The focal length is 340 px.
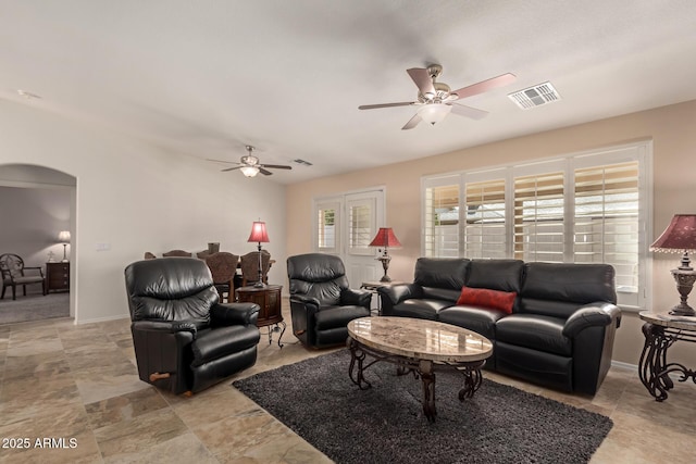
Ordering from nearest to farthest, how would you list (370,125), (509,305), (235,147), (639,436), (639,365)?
(639,436), (639,365), (509,305), (370,125), (235,147)

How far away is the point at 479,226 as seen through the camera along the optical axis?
4590 millimetres

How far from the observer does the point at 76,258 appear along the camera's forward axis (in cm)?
537

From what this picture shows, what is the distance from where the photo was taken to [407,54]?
107 inches

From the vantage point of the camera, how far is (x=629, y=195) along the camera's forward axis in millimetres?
3455

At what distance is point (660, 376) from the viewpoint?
2744mm

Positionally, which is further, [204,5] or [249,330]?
[249,330]

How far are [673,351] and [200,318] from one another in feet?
14.9

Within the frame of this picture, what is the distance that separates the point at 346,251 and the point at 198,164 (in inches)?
134

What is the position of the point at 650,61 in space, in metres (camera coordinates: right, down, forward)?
(2.35, -1.32, 2.61)

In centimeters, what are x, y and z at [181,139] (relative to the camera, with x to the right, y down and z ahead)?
(-282, -156, 568)

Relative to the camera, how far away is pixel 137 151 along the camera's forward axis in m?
5.97

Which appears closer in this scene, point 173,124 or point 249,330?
point 249,330

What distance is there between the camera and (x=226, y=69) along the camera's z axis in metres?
3.24

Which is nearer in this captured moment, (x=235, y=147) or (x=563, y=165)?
(x=563, y=165)

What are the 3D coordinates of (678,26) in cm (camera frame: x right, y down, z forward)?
(217, -135, 221)

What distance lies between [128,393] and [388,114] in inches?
149

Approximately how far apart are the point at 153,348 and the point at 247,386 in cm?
84

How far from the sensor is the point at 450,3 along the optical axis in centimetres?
215

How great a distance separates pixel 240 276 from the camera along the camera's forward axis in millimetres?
5973

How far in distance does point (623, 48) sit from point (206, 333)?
399 cm

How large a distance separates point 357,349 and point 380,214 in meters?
3.35

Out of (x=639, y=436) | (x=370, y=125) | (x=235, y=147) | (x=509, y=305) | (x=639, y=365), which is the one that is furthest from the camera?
(x=235, y=147)
